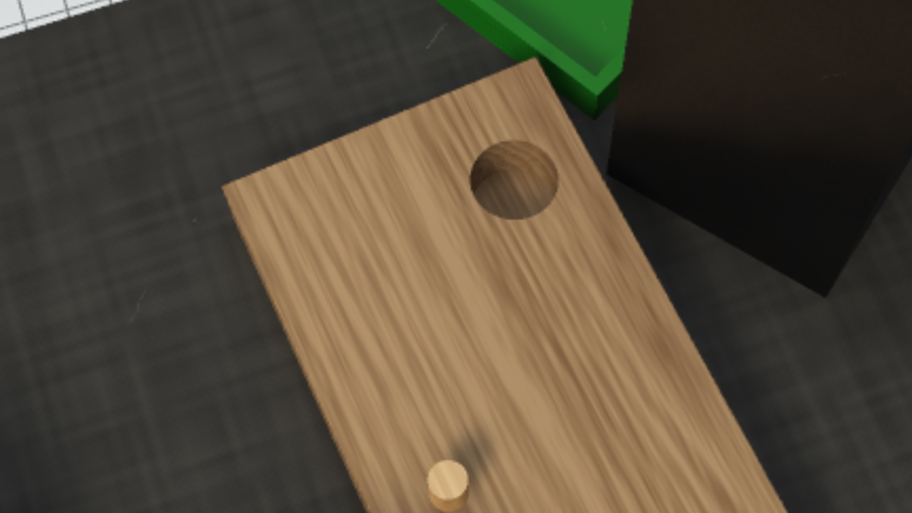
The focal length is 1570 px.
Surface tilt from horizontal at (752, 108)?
90°

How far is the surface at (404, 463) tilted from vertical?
90°

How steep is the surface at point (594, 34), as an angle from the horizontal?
0°

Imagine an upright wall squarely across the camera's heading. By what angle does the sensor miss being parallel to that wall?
66°

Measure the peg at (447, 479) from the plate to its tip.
1.4 cm

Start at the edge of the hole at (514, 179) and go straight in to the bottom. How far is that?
2.0 cm

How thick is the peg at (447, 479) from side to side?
1.1 cm

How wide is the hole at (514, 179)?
2.8 cm

